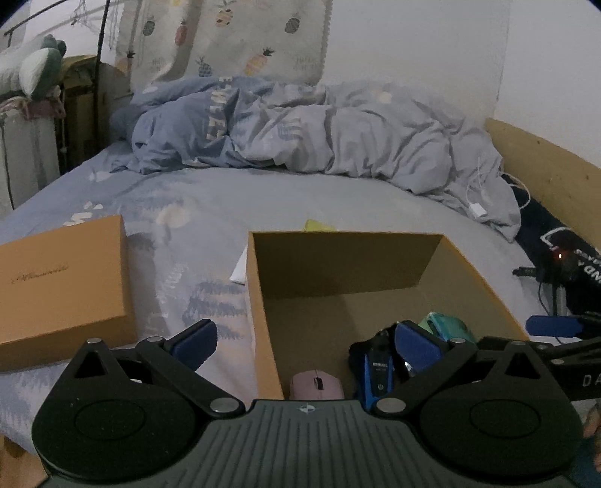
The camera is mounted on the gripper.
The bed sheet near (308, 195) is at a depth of 71 cm.
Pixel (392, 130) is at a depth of 91 cm.
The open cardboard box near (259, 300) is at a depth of 23 cm.
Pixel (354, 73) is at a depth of 113 cm.
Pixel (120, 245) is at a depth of 35 cm.
